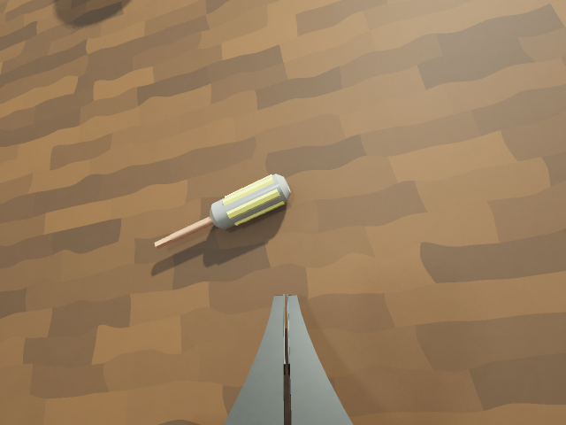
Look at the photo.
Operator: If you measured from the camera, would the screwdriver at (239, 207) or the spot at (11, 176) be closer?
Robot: The screwdriver at (239, 207)
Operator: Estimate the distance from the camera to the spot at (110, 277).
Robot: 16.3 cm
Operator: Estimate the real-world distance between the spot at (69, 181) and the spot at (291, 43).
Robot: 17.5 cm
